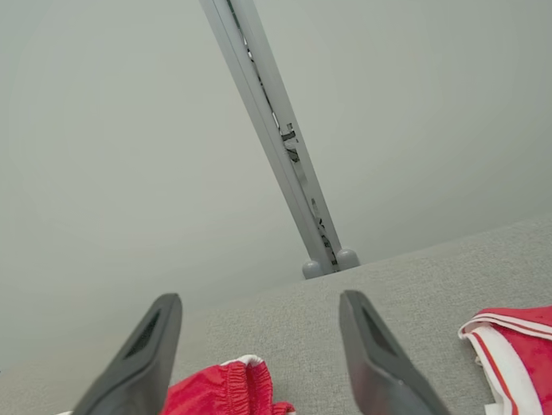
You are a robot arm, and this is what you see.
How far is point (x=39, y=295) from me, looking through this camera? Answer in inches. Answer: 34.6 in
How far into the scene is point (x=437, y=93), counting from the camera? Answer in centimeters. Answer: 64.9 cm
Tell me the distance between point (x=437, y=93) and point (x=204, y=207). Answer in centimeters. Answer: 43.7 cm
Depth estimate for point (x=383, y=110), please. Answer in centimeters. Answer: 66.7 cm
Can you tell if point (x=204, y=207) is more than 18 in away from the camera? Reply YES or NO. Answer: YES
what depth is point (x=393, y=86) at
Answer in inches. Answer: 25.7 in
